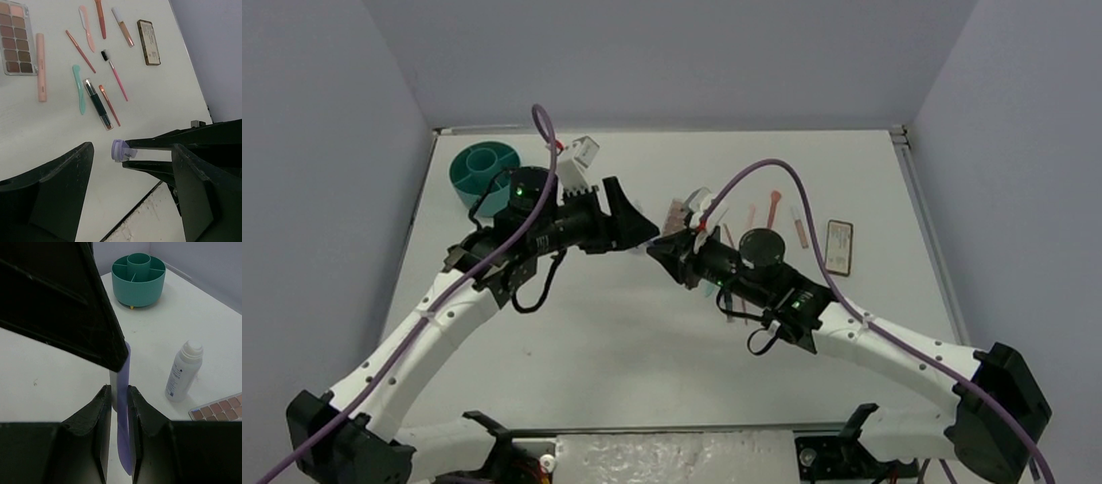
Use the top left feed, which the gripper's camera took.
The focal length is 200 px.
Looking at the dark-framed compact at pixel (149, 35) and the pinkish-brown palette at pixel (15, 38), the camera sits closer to the pinkish-brown palette.
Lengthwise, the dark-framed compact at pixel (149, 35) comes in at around 5.1 inches.
